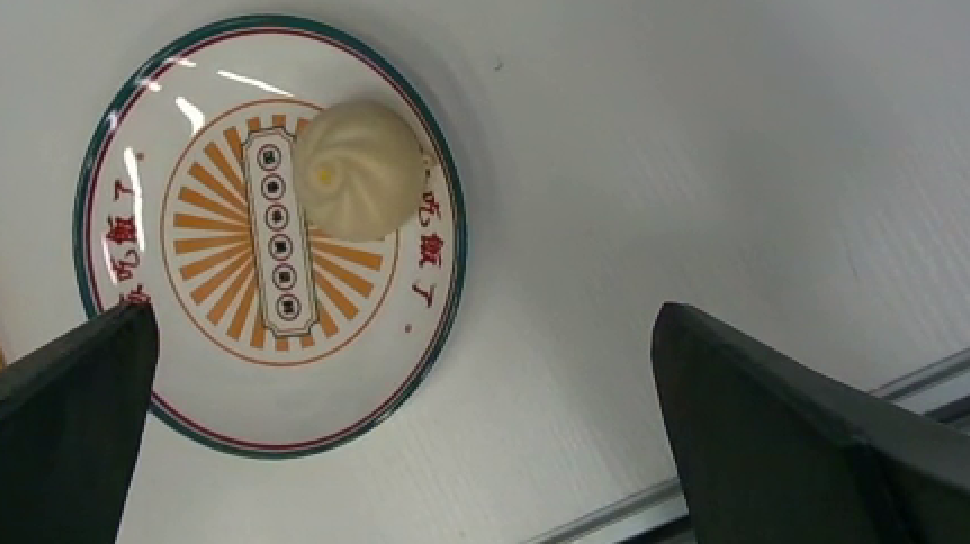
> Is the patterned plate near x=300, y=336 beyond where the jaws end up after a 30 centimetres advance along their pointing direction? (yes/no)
no
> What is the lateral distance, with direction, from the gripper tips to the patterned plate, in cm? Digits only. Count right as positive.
-5.0
